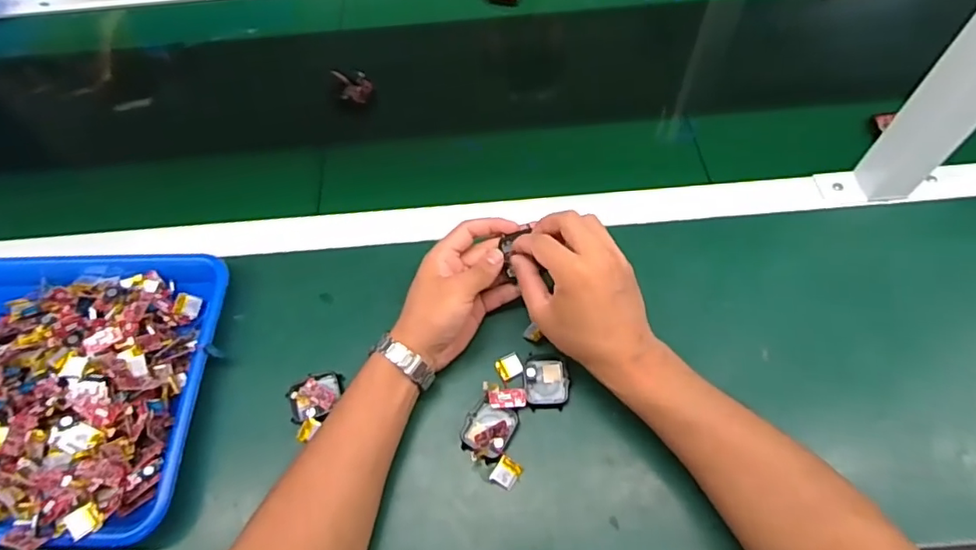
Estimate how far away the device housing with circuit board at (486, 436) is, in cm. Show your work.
Edges: (494, 408), (475, 461)
Real size ≈ 4.7 cm
Apparent size = √((494 − 475)² + (461 − 408)²) = 56 px
Focal length ≈ 550 px
Depth = focal length × real size / apparent size = 550 × 4.7 / 56 = 46.2 cm
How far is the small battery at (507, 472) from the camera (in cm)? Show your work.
Edges: (511, 458), (495, 484)
Real size ≈ 2.4 cm
Apparent size = √((511 − 495)² + (484 − 458)²) = 31 px
Depth = focal length × real size / apparent size = 550 × 2.4 / 31 = 42.6 cm
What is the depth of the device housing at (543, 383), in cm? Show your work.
Edges: (546, 356), (546, 408)
Real size ≈ 4.4 cm
Apparent size = 408 − 356 = 52 px
Depth = focal length × real size / apparent size = 550 × 4.4 / 52 = 46.5 cm
